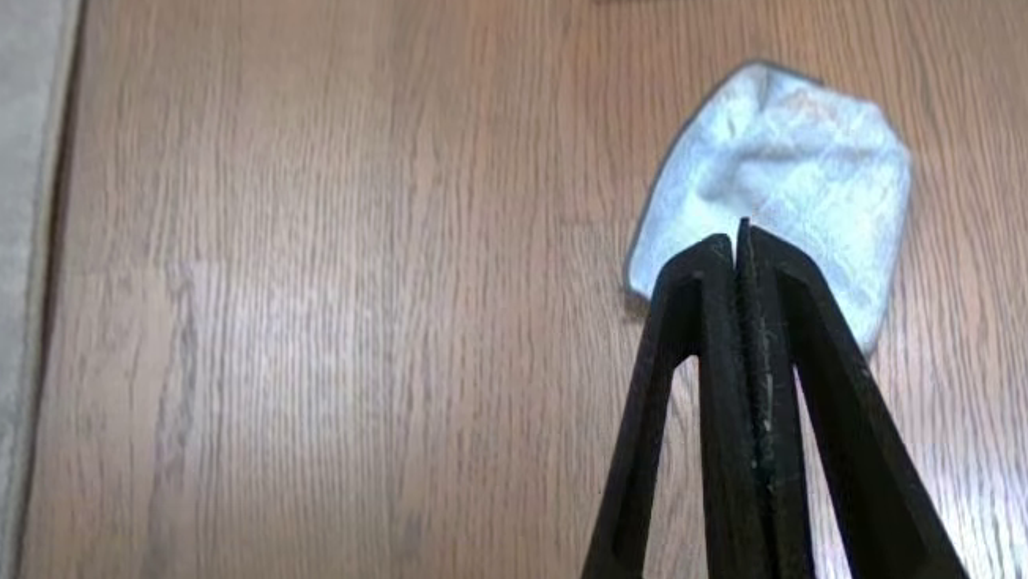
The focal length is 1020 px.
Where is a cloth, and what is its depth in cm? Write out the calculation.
Position in the image: (785, 171)
Opposite edges: (659, 173), (904, 228)
Size in the image = √((904 - 659)² + (228 - 173)²) = 251 px
True size ≈ 17.6 cm
Distance = focal length × true size / size in the image = 1020 × 17.6 / 251 = 71.5 cm
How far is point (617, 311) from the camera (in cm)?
72.3
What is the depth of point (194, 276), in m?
0.764
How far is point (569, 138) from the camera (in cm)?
77.1
